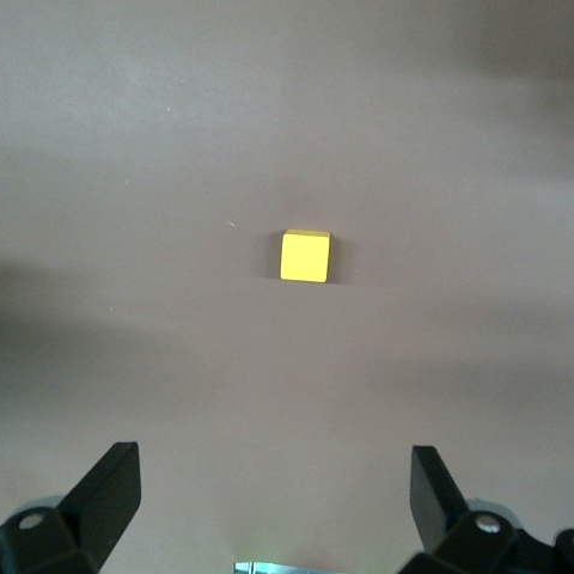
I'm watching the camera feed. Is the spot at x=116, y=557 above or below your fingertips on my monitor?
Below.
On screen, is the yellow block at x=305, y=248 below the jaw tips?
No.
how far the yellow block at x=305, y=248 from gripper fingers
34.4 cm.
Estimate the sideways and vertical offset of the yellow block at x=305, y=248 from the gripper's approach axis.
0.9 cm to the right and 6.4 cm up.
